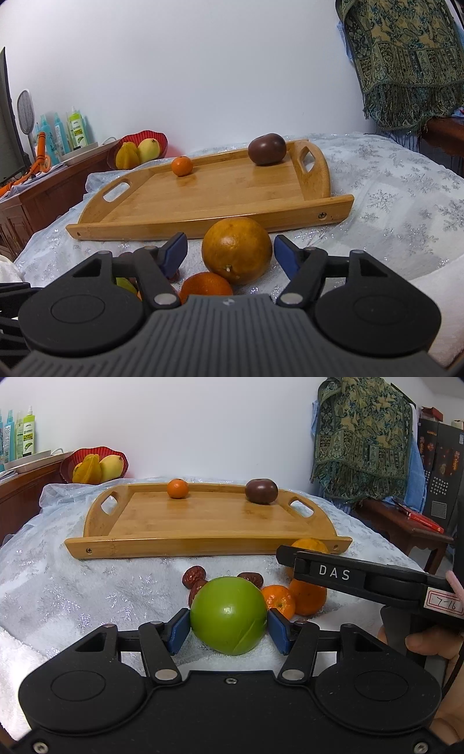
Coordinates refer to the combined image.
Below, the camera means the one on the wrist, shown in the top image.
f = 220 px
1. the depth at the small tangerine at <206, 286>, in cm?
13.0 centimeters, roughly.
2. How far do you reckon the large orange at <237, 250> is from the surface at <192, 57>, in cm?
That's roughly 73.8 centimeters.
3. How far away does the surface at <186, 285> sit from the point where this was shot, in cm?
Approximately 13.7 centimeters.
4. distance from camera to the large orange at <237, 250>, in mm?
Roughly 139 millimeters.
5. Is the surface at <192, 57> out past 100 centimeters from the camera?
No
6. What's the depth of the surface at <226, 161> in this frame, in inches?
About 17.0 inches from the camera.
